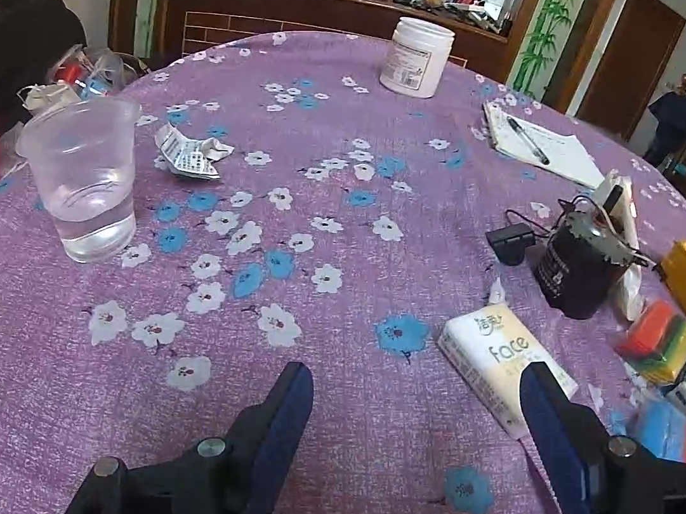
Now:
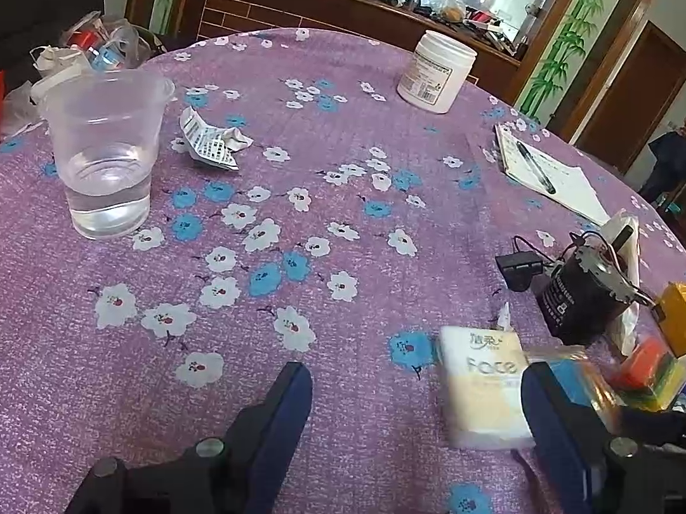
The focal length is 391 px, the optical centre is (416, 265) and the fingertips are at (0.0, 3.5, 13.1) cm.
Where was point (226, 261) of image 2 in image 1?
[210, 267]
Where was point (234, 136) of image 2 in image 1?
[214, 146]
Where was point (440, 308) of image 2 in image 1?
[429, 289]
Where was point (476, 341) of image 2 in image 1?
[484, 326]
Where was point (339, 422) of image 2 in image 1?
[327, 413]
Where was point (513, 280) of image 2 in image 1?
[504, 254]
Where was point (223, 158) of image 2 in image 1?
[203, 169]
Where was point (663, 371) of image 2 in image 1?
[673, 334]
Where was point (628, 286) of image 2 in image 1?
[626, 248]
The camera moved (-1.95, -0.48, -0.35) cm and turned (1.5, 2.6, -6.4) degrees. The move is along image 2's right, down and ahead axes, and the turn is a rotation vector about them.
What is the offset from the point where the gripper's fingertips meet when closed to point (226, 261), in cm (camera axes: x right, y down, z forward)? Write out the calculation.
In image 1: (210, 267)
Lens distortion: too large to triangulate
Estimated depth ≈ 19.3 cm
Right of the camera ≈ -10.3 cm
Down from the camera ≈ -0.2 cm
Offset = (right, down, depth) - fingertips = (-10.3, -0.2, 19.3) - (0.0, 3.5, 13.1) = (-10.3, -3.7, 6.2) cm
Would closing now pinch that exact spot? no
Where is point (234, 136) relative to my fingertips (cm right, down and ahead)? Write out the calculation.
In image 1: (214, 146)
Lens distortion: too large to triangulate
Estimated depth ≈ 26.9 cm
Right of the camera ≈ -14.2 cm
Down from the camera ≈ -10.0 cm
Offset = (right, down, depth) - fingertips = (-14.2, -10.0, 26.9) - (0.0, 3.5, 13.1) = (-14.2, -13.5, 13.8) cm
Would closing now pinch that exact spot? no
